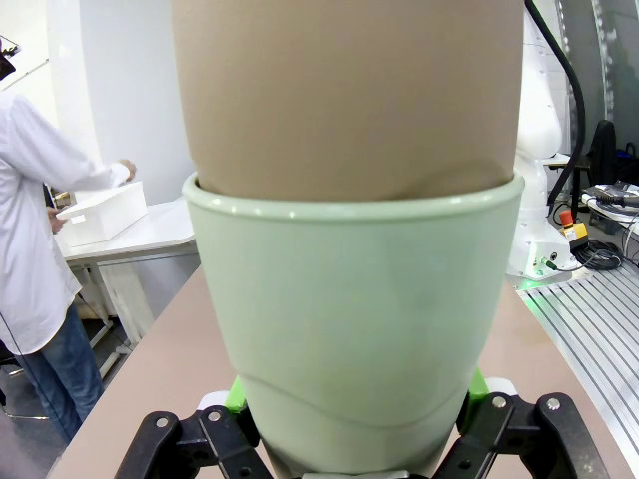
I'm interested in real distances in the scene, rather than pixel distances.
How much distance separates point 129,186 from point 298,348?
1526mm

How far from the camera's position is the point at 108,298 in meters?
2.310

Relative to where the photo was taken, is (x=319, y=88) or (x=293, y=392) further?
(x=293, y=392)

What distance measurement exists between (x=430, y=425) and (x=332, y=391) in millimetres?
32

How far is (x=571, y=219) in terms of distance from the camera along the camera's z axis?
851 mm

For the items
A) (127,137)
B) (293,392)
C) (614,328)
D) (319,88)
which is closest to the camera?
(319,88)

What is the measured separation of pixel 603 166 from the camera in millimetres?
1776

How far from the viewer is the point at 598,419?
0.828 feet

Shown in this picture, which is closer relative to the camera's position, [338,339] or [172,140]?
[338,339]

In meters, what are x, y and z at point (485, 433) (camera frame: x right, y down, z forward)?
(0.042, 0.048, 0.078)

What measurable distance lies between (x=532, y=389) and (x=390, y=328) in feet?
1.186

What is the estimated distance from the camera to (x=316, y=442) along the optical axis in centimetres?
8.3

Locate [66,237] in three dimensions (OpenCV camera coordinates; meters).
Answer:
(-1.032, -0.036, 1.218)

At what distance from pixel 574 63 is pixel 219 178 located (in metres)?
4.477

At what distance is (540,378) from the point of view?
1.088ft

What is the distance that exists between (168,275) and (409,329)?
237.0 cm

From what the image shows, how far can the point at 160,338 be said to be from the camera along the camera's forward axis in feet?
1.739

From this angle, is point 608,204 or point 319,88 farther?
point 608,204

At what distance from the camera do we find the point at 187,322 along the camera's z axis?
0.568 m

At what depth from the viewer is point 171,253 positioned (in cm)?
111.9

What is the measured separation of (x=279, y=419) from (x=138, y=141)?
2.311m

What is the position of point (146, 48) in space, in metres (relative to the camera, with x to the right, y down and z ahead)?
(-1.164, -1.320, 1.971)

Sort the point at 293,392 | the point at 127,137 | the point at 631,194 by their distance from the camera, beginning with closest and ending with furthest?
the point at 293,392
the point at 631,194
the point at 127,137
